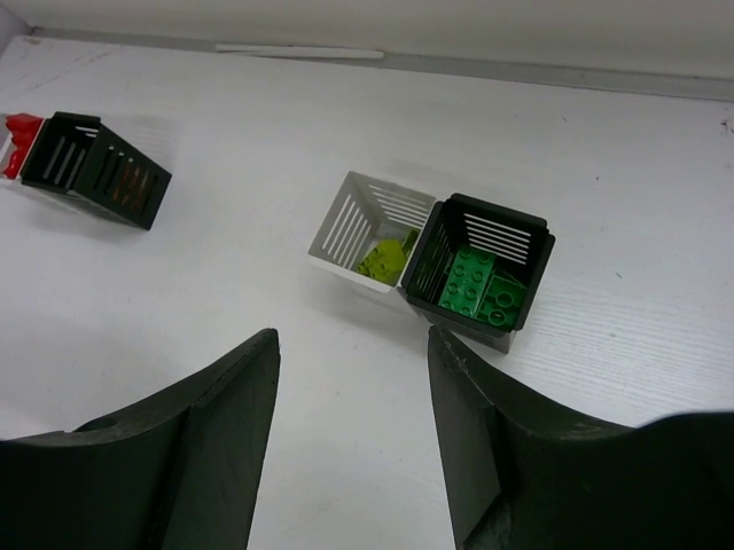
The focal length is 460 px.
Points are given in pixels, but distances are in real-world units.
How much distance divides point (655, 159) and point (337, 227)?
286 millimetres

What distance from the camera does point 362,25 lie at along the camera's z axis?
504mm

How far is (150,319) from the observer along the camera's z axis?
1.614ft

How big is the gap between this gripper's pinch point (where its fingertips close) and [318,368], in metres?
0.29

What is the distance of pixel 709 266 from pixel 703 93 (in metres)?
0.17

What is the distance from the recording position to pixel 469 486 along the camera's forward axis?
88 millimetres

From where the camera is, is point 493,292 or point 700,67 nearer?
point 493,292

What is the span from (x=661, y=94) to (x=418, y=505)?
427 mm

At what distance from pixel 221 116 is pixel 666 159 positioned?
47.8 cm

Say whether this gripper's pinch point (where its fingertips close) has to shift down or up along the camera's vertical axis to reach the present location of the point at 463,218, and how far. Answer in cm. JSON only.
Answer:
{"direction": "up", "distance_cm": 6.5}

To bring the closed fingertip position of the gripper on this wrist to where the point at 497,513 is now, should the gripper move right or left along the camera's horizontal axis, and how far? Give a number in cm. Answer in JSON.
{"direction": "right", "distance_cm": 2.5}

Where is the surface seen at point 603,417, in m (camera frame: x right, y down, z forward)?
(0.182, 0.109, 0.349)

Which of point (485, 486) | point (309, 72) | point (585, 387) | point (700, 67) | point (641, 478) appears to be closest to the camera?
point (641, 478)

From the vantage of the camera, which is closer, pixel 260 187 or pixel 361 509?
pixel 361 509

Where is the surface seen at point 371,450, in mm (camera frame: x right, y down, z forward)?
(1, 149, 389)

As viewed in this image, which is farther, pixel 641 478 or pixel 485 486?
pixel 485 486

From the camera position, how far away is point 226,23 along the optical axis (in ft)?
1.89

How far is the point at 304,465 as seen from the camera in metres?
0.40

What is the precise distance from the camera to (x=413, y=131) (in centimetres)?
47.0

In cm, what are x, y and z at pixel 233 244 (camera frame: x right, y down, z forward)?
(-14.7, -3.6, 49.1)

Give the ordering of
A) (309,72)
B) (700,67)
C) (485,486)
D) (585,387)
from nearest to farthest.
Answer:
(485,486), (585,387), (700,67), (309,72)

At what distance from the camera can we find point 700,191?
1.238ft

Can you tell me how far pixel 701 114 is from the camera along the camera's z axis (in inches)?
15.58

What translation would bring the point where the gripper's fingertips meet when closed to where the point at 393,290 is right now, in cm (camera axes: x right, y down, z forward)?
(2.2, -1.1, 16.9)

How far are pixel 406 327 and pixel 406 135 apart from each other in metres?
0.20

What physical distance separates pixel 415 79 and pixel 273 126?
170mm

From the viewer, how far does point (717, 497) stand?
3.1cm
